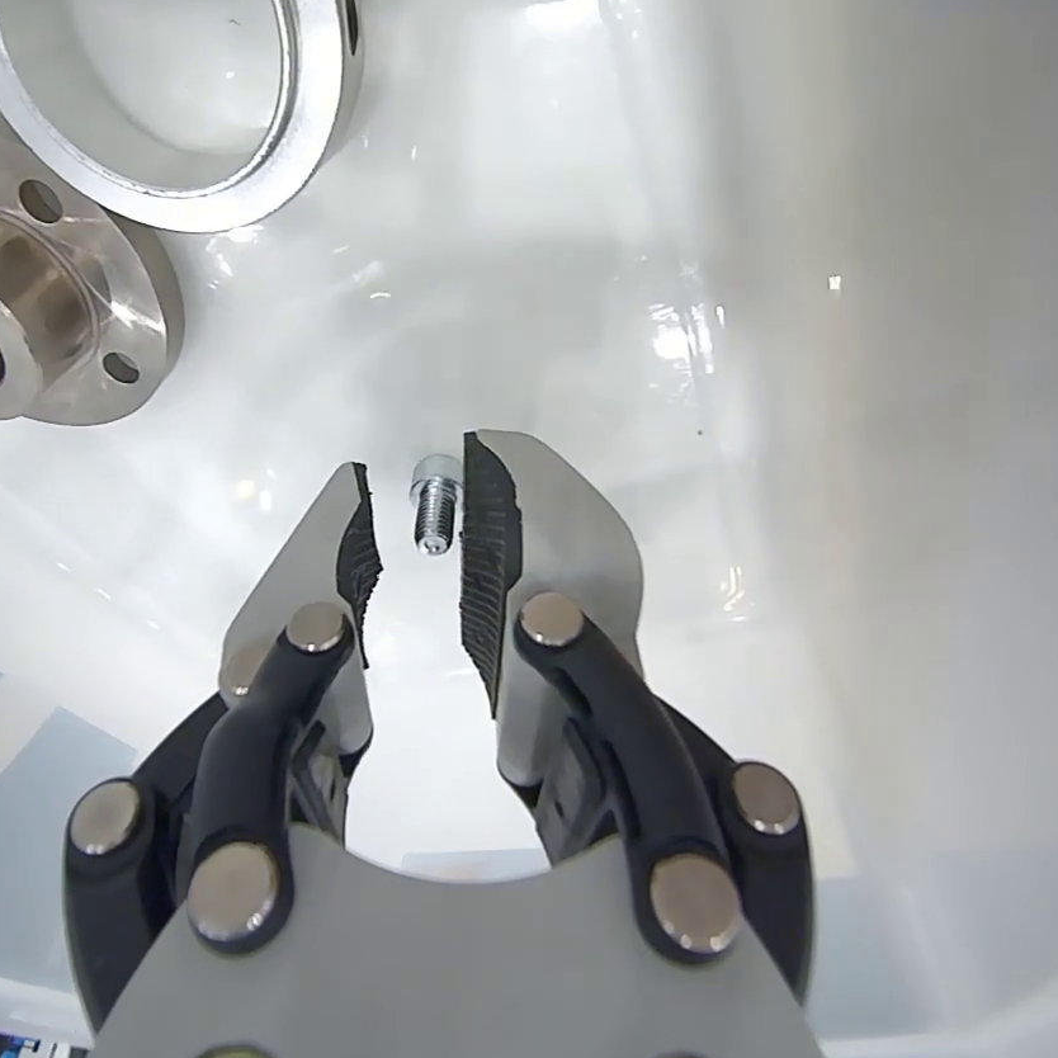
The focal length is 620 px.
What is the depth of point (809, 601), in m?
0.152
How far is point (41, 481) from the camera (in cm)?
15.3
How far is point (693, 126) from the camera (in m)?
0.087
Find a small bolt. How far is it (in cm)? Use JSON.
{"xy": [433, 511], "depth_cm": 13.2}
